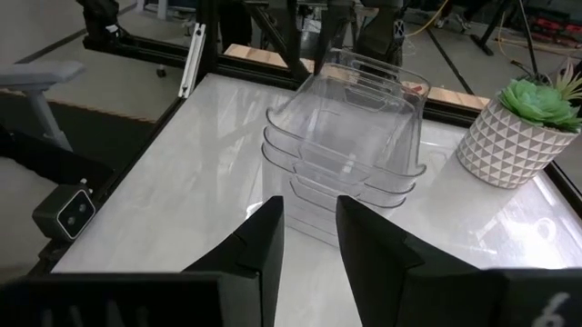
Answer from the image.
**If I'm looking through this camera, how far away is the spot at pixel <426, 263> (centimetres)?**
I'd say 6.0 cm.

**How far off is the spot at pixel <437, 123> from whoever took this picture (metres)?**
Close to 0.658 m.

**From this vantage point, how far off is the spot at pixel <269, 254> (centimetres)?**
Estimated at 7.0 cm.

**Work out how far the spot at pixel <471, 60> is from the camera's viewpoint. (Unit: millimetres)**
Somewhere near 3477 mm.

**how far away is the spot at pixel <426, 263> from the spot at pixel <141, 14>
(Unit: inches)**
Looks like 81.9 in.

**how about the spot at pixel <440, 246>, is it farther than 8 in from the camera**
Yes.

